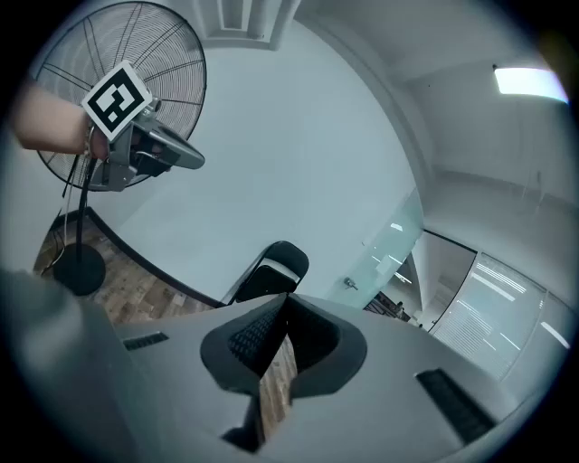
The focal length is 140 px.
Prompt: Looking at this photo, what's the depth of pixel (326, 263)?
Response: 130.1 centimetres

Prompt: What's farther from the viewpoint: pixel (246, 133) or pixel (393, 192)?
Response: Pixel (393, 192)

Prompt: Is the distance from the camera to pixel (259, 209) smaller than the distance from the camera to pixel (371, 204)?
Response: Yes

